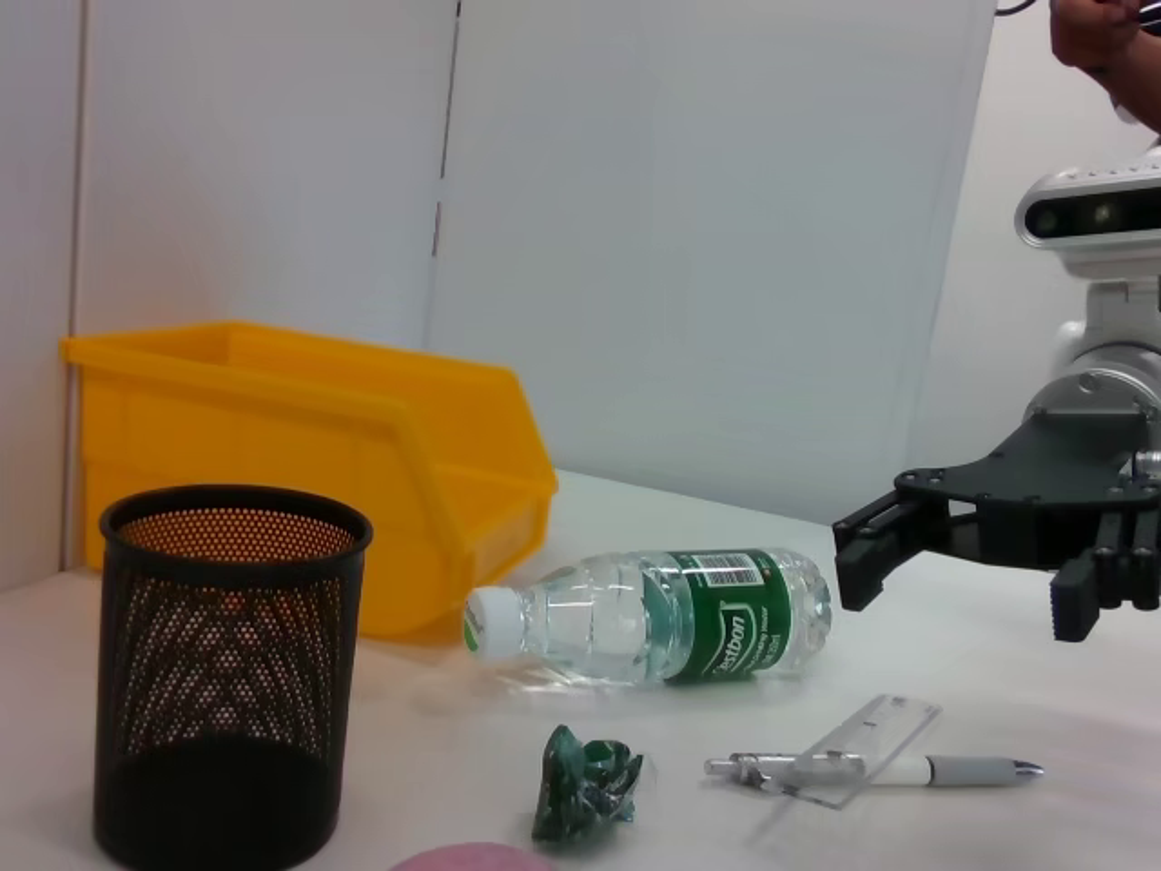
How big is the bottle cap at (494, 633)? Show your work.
Real size ≈ 3.1 cm
Edges: (494, 587), (494, 659)
Apparent size = 659 - 587 = 72 px
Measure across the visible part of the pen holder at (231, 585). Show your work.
Real size ≈ 7.5 cm
Edges: (101, 676), (349, 681)
Apparent size = sqrt((349 - 101)^2 + (681 - 676)^2) = 248 px
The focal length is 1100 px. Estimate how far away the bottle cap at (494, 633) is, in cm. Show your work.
Depth = focal length * real size / apparent size = 1100 * 3.1 / 72 = 47.4 cm
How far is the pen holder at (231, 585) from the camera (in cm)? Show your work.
Depth = focal length * real size / apparent size = 1100 * 7.5 / 248 = 33.3 cm
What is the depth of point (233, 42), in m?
0.614
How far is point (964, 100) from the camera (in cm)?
79.7
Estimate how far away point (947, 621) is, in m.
0.666
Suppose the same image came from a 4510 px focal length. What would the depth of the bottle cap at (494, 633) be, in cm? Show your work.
Depth = focal length * real size / apparent size = 4510 * 3.1 / 72 = 194.2 cm
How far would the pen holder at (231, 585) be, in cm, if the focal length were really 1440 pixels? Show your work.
Depth = focal length * real size / apparent size = 1440 * 7.5 / 248 = 43.5 cm
